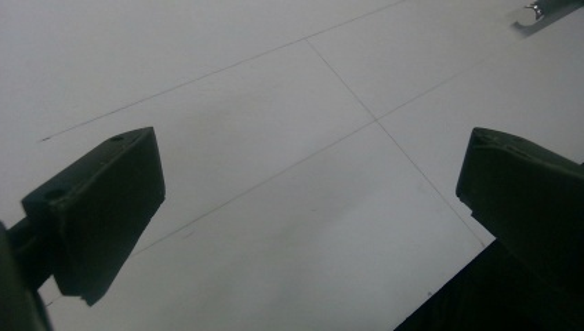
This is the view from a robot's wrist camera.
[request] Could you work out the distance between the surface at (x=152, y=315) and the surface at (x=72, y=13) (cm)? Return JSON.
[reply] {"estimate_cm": 22.9}
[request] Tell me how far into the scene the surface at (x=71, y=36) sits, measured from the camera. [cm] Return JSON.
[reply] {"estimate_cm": 21.7}
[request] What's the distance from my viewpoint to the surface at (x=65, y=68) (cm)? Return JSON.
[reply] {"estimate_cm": 20.4}
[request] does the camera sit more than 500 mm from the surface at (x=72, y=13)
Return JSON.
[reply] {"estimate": false}
